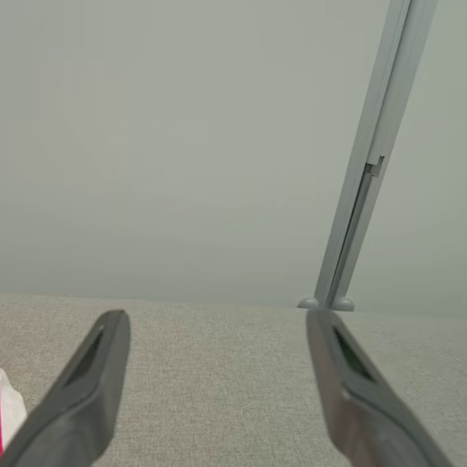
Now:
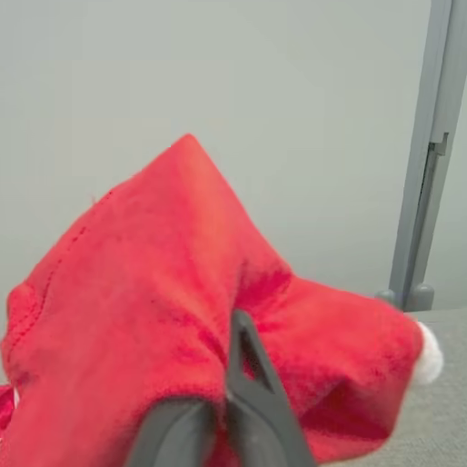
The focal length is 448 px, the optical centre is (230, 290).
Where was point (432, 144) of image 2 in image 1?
[369, 164]
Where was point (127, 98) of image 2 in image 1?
[82, 64]
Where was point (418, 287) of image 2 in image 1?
[340, 300]
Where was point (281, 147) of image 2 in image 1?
[227, 141]
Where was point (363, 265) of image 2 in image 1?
[292, 271]
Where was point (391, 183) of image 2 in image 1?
[326, 194]
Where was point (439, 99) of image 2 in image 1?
[379, 124]
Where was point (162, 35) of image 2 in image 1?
[125, 9]
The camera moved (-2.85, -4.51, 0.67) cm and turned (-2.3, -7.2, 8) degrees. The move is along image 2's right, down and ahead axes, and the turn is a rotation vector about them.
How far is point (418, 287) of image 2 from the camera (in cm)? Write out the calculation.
Match in image 1: (340, 300)
Lens distortion: small
Without the rotation = (340, 300) rotated by (2.3, 7.2, -8) degrees = (401, 262)
Disparity in y = 262 − 287 = -25 px
Pixels from centre = 262 − 290 = -28 px
Depth = (focal length × move down − pixels from centre × move ahead) ÷ disparity = (448 × (-4.51) − (-28) × 0.67) ÷ (-25) = (-2020.48 − (-18.76)) ÷ (-25) = -2001.72 ÷ (-25) = 80.1 cm
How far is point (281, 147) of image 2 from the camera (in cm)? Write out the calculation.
Match in image 1: (227, 141)
Lens distortion: small
Without the rotation = (227, 141) rotated by (2.3, 7.2, -8) degrees = (261, 118)
Disparity in y = 118 − 147 = -29 px
Pixels from centre = 118 − 290 = -172 px
Depth = (focal length × move down − pixels from centre × move ahead) ÷ disparity = (448 × (-4.51) − (-172) × 0.67) ÷ (-29) = (-2020.48 − (-115.24)) ÷ (-29) = -1905.24 ÷ (-29) = 65.7 cm
